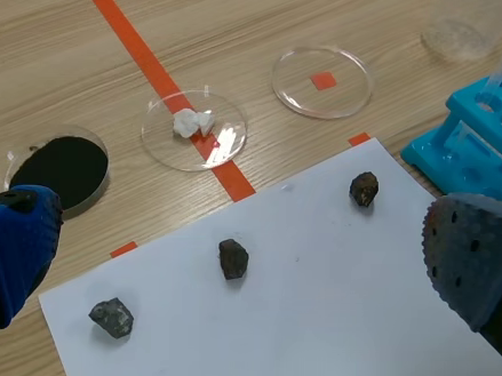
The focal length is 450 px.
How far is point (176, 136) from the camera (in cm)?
38.8
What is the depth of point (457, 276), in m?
0.10
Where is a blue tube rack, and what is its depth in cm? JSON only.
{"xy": [491, 168], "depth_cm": 34.4}
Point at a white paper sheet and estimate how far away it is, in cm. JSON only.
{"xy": [326, 361], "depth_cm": 28.7}
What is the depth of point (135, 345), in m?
0.30
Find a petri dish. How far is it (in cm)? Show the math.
Pixel: (320, 81)
Edge pixels: (272, 82), (373, 82)
Size in pixels = 373 - 272 = 101 px
Real size ~ 9.3 cm
Depth = focal length * real size / size in pixels = 450 * 9.3 / 101 = 41.4 cm
